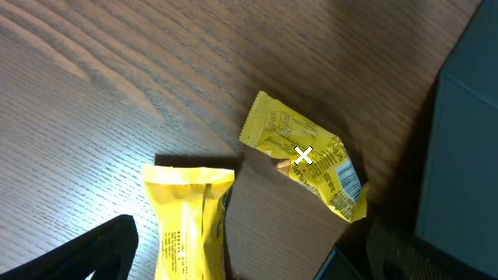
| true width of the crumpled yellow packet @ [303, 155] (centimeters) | 4.3 |
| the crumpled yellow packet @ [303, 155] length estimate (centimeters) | 10.3 |
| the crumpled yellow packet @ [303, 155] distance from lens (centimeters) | 17.5 |
